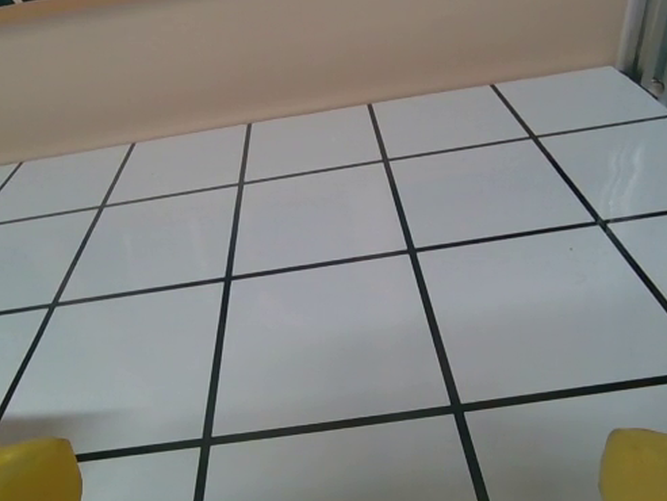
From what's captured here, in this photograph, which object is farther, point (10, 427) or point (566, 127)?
point (566, 127)

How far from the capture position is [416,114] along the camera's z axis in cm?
41.5

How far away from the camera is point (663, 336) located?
8.65 inches

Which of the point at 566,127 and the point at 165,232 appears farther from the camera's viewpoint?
the point at 566,127

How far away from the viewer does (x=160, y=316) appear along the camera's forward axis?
273mm

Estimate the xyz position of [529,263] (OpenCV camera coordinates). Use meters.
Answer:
(0.097, 0.007, 0.266)

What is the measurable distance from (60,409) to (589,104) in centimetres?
38.6

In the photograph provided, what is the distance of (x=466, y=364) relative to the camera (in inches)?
8.75

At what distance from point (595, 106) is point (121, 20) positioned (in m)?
0.37

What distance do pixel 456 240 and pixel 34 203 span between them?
0.30 metres

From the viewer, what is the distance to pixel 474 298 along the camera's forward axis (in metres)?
0.25

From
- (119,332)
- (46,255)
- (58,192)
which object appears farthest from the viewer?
(58,192)

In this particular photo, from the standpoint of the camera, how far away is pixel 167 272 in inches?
11.86

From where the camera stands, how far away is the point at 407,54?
18.22 inches

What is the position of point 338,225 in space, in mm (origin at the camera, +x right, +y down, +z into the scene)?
(3, -14, 314)

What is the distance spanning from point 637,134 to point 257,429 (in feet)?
0.99

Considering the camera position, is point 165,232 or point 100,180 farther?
point 100,180

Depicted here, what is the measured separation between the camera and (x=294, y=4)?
43.4 cm

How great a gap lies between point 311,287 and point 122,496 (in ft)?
0.42

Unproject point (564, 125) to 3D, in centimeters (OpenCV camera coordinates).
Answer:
(15.9, -8.6, 37.1)

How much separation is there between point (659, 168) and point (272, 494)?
0.923 feet

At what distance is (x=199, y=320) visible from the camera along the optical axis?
0.27 m

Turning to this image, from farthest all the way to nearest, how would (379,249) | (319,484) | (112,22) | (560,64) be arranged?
(560,64), (112,22), (379,249), (319,484)
